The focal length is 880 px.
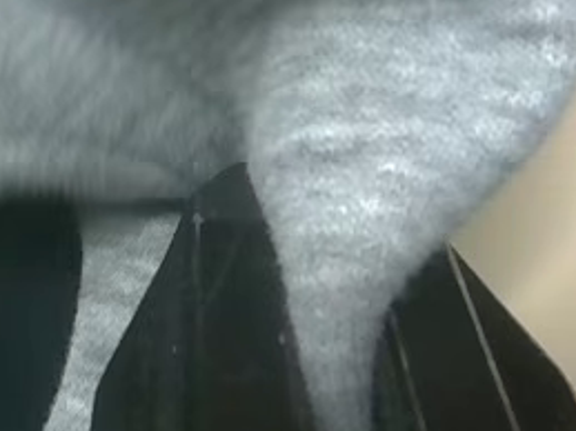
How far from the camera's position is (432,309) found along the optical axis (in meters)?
0.067

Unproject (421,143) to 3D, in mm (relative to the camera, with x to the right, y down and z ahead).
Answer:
(10, -6, 70)

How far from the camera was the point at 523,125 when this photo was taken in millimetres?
73

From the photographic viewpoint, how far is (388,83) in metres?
0.071

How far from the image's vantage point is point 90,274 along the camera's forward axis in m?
0.091

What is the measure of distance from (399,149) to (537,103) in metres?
0.013

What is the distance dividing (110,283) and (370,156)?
1.37 inches

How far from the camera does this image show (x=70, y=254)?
9.0cm

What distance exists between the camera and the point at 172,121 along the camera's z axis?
8.5 cm

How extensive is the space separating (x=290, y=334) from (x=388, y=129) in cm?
1.8

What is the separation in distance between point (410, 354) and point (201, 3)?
3.6 cm

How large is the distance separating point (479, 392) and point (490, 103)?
0.88 inches

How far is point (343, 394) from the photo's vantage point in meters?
0.067

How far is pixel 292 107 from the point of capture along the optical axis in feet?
0.244

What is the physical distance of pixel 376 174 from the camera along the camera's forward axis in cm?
6.9

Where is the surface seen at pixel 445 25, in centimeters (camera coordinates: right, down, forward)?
(1.3, -1.5, 7.1)

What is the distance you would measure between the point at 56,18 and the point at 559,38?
0.146ft

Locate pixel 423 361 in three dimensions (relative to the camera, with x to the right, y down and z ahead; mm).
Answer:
(9, 10, 65)
